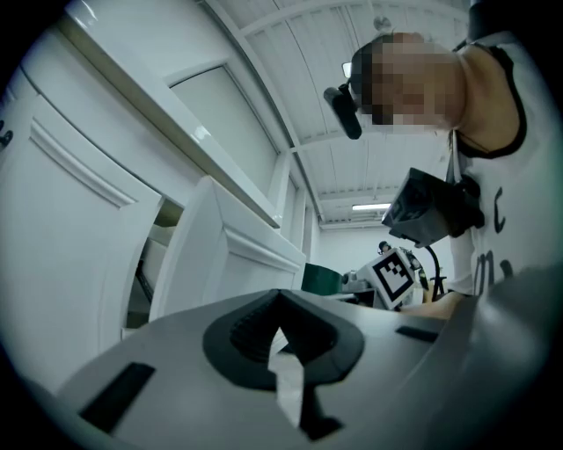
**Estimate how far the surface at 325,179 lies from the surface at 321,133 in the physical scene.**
I get 3.9 ft.

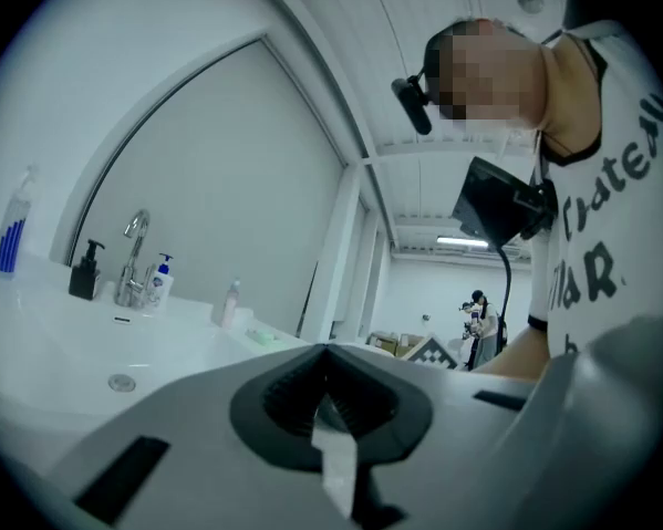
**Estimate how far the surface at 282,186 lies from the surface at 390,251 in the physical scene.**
I get 11.7 ft.

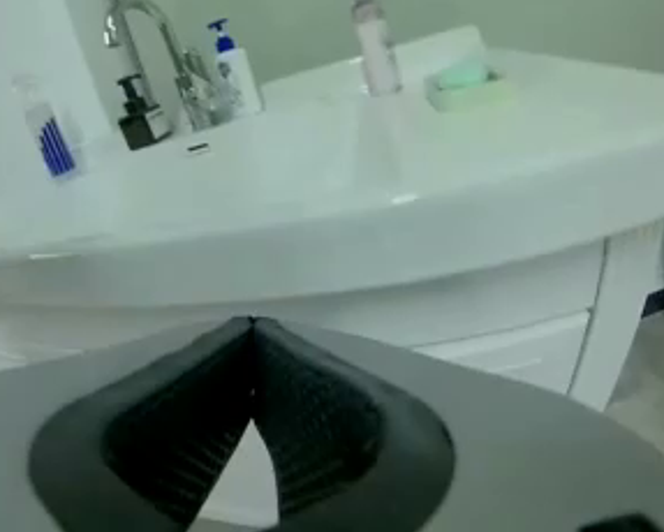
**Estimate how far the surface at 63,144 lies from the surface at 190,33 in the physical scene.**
I get 1.4 ft.

